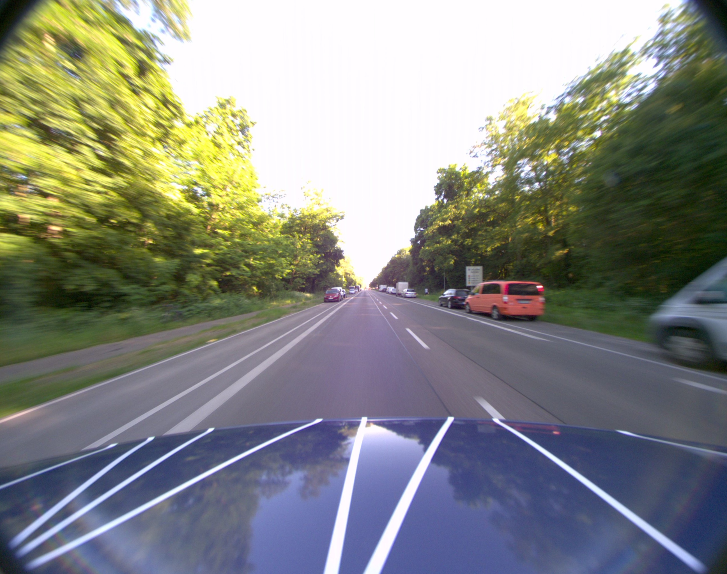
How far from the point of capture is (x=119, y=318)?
10.5 metres

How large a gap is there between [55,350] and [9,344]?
0.86 metres

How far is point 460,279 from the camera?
38551 mm

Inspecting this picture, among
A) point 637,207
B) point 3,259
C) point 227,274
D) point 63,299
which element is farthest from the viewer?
point 227,274

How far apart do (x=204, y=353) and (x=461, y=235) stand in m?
37.2

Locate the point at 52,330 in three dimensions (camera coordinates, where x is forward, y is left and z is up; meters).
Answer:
(8.44, 10.33, -1.35)

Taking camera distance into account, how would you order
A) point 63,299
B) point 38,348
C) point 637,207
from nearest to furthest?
point 38,348 → point 637,207 → point 63,299

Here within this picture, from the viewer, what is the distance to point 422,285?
61069 mm

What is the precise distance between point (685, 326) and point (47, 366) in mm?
14422

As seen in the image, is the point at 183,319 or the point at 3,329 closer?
the point at 3,329

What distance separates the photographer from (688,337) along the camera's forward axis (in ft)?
16.5

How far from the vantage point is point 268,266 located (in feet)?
80.7

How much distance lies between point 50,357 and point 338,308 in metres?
14.9

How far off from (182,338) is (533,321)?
14.7 metres

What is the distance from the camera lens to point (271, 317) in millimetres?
15669

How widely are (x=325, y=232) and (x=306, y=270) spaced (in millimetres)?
10670

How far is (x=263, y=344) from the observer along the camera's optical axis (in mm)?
8069

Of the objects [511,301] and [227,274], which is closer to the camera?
[511,301]

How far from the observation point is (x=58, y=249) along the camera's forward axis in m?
11.4

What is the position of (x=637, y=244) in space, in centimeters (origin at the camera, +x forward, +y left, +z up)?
(1076, -1150, 191)

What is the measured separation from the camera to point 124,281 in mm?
12064

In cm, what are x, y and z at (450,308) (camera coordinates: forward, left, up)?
(1820, -610, -132)

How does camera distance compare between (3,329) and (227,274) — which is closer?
(3,329)
